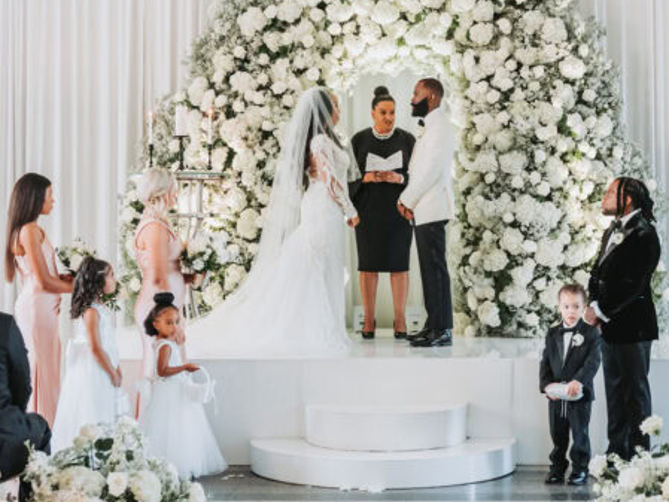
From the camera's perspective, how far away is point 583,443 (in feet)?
26.6

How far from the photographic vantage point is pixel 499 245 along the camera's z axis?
10.9 meters

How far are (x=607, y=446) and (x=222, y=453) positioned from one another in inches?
92.4

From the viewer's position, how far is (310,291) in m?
9.20

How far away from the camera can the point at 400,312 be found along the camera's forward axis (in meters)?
10.5

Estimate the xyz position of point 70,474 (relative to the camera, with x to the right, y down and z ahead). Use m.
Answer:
(-1.07, 0.90, 5.88)

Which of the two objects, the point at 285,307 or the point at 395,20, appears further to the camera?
the point at 395,20

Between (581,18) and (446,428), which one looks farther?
(581,18)

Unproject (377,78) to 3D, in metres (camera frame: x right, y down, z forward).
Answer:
(0.37, -1.49, 12.30)

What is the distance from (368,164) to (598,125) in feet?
6.03

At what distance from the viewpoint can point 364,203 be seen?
10.5m

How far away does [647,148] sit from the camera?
1176 centimetres

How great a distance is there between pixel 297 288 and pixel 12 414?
10.6 ft

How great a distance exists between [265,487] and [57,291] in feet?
5.33

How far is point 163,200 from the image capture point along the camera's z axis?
8.57 metres

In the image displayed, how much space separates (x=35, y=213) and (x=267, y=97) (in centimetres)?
347

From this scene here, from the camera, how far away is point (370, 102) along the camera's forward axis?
40.2ft

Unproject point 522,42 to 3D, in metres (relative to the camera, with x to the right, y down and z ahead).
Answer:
(1.45, -1.61, 10.99)

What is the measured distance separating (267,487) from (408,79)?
4879 millimetres

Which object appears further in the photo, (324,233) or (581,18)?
(581,18)

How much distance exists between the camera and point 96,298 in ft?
25.5
